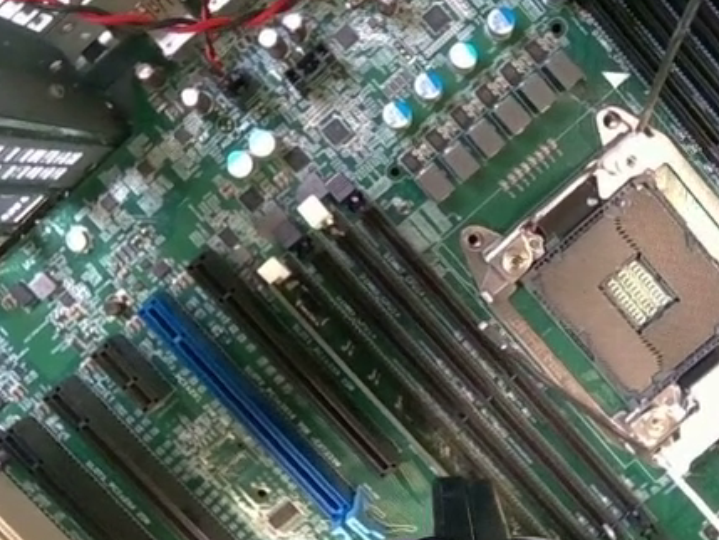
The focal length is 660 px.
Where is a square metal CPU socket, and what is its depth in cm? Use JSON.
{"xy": [631, 282], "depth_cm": 21.1}
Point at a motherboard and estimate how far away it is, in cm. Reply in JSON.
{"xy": [384, 255], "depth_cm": 20.9}
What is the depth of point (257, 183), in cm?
20.8
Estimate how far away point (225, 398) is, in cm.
20.3
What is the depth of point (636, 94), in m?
0.21
